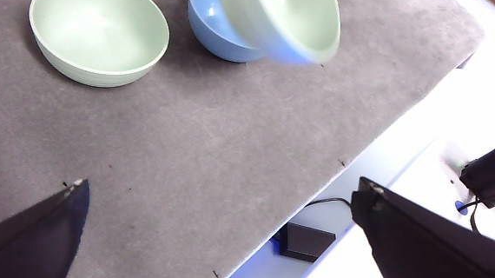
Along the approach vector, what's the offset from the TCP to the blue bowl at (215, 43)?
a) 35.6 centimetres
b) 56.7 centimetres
a
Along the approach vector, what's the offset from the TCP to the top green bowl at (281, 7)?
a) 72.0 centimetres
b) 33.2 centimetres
b
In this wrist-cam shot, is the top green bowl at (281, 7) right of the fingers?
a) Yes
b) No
a
